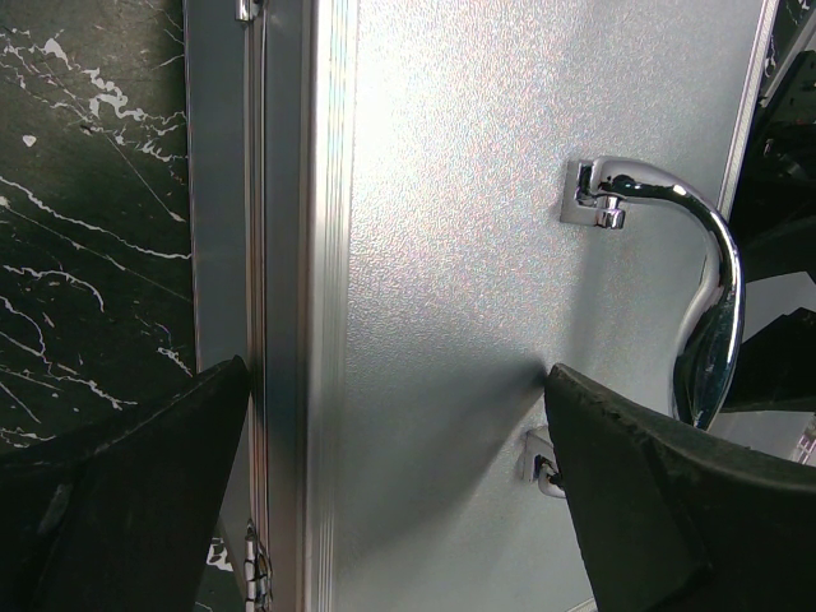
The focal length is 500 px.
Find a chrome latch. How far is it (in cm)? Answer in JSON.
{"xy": [539, 453], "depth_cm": 14.9}
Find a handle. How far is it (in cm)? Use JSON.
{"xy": [602, 184], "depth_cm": 13.3}
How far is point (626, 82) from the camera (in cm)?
13.6
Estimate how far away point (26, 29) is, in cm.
18.9
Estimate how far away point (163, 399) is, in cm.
10.9
